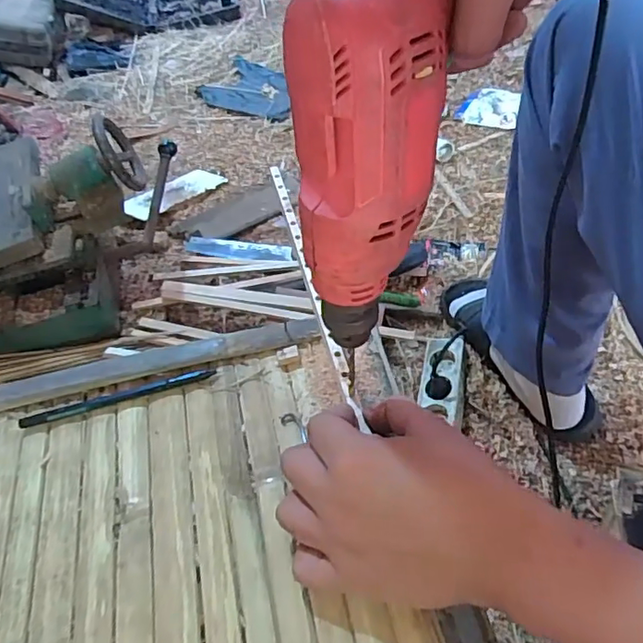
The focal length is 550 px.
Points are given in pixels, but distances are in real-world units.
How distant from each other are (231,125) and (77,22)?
92.5 cm

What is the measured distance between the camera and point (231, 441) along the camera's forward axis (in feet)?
1.273

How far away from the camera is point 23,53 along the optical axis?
5.239ft

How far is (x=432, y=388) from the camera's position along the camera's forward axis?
78.2cm

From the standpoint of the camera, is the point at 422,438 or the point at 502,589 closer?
the point at 502,589

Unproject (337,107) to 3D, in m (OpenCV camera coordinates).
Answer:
(0.006, -0.082, 0.204)

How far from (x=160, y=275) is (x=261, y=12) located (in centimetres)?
129.2

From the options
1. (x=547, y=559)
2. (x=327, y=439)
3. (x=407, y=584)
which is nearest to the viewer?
(x=547, y=559)

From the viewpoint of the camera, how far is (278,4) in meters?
1.821

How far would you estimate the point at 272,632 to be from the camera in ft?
1.015

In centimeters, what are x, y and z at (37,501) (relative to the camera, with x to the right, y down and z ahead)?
(-17.9, 11.3, 37.1)

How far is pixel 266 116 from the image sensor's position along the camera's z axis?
1.324 meters

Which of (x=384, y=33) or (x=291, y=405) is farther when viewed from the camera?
(x=291, y=405)

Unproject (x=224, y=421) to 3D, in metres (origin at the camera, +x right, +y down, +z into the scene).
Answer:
(-0.067, 0.069, 0.400)

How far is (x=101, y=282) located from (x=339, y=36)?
2.401 ft

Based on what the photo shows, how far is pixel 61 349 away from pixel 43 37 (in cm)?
120.4

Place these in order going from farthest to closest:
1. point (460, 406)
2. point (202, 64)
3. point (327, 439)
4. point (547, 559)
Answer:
point (202, 64) > point (460, 406) > point (327, 439) > point (547, 559)

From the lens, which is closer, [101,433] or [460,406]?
[101,433]

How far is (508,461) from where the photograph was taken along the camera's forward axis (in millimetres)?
730

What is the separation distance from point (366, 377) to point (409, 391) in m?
0.443

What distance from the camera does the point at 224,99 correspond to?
4.542 ft

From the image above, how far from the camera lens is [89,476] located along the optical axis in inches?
14.93

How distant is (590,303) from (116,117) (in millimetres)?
1275
